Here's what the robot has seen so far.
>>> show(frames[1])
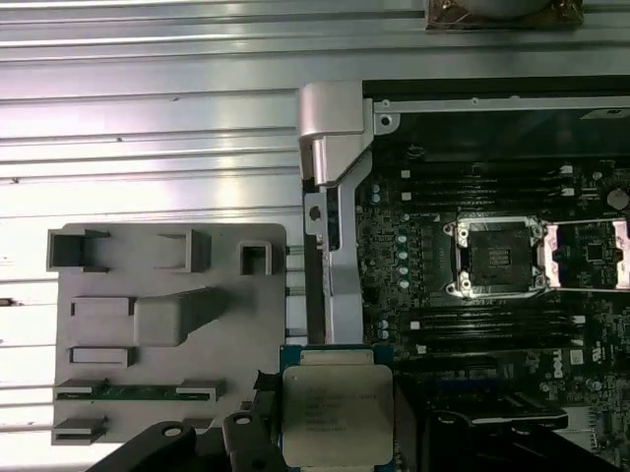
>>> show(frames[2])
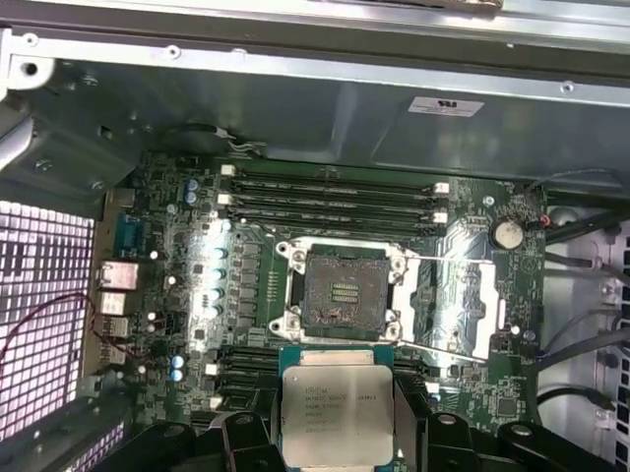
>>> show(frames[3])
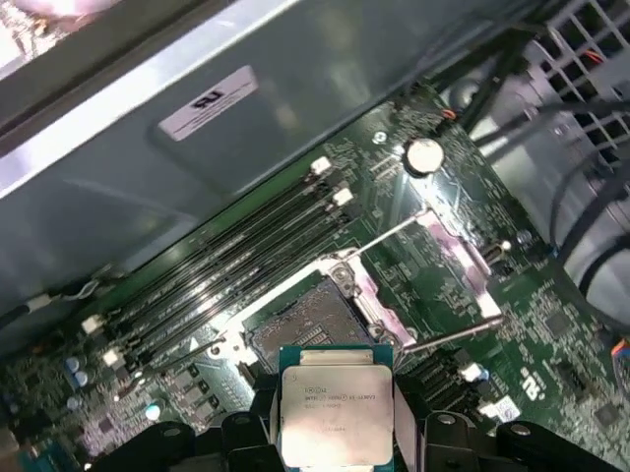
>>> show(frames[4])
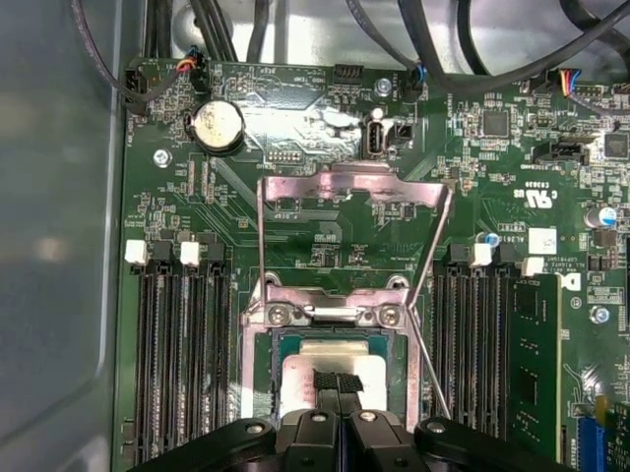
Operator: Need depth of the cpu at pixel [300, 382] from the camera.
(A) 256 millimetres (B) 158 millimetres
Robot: B
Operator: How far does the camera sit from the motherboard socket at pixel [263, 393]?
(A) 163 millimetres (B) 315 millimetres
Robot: A
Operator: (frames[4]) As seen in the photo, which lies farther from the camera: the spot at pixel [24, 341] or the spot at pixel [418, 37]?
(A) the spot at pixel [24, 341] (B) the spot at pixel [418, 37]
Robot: B
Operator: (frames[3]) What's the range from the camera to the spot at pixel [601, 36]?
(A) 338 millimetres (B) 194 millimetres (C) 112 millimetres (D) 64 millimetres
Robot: B
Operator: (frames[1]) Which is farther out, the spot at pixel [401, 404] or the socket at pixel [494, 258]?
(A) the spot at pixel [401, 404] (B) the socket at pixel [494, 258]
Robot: B
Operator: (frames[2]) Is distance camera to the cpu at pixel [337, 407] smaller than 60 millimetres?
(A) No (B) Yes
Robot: A
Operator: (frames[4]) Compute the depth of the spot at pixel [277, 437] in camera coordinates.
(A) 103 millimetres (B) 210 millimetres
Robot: A
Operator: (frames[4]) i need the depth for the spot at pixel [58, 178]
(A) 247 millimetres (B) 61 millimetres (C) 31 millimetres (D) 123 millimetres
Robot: D
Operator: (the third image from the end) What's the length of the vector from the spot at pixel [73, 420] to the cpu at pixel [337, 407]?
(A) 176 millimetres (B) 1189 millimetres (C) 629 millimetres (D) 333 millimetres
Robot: A
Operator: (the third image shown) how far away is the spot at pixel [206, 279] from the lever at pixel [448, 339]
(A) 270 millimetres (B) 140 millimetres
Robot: B
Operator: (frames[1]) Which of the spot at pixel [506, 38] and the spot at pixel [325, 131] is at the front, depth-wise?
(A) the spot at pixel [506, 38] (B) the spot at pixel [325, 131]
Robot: B
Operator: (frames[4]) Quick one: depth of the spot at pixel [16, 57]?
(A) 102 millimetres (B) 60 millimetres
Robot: A
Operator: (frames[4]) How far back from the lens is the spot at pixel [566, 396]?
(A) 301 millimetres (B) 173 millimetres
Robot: B
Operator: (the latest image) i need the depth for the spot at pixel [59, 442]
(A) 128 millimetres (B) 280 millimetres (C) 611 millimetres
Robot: A
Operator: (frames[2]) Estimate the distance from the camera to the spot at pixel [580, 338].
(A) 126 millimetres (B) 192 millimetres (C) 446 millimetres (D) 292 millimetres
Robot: D
